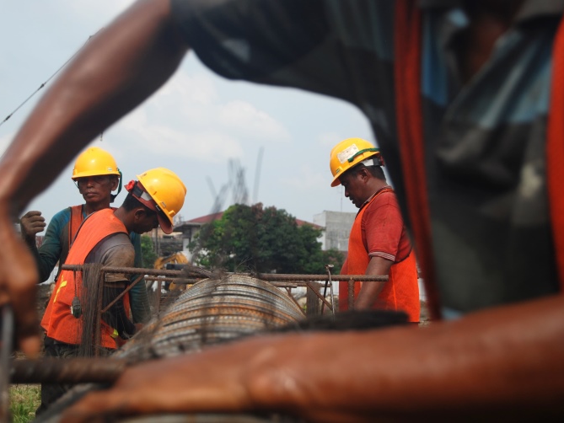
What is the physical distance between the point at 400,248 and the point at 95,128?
4.19 meters

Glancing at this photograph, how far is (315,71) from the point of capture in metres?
1.28

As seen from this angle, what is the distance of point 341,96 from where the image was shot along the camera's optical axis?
4.28ft

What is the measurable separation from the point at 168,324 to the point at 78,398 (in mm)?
776

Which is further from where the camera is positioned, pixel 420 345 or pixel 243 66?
pixel 243 66

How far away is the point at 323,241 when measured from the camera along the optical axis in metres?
49.4

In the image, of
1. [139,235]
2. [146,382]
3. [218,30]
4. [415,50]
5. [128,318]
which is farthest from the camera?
[139,235]

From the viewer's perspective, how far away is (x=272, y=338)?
805 mm

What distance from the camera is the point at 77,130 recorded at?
129 centimetres

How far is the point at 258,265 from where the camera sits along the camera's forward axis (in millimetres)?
2704

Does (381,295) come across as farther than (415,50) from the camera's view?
Yes

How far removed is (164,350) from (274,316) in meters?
0.91

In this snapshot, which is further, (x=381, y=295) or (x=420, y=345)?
(x=381, y=295)

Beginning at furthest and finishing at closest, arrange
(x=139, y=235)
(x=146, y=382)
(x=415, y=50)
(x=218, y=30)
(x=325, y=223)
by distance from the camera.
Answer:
(x=325, y=223)
(x=139, y=235)
(x=218, y=30)
(x=415, y=50)
(x=146, y=382)

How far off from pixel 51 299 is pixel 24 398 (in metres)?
2.59

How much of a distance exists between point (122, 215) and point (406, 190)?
504 centimetres

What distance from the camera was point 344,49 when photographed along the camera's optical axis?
3.90 ft

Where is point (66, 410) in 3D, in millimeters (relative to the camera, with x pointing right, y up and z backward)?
(-367, -339, -948)

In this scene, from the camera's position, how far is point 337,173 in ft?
20.1

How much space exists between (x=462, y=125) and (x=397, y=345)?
16.1 inches

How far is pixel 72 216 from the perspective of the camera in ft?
20.3

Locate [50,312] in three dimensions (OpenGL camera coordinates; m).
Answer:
(-2.18, -0.95, -5.25)

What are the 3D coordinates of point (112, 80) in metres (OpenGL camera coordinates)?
(-0.39, 0.31, -1.30)
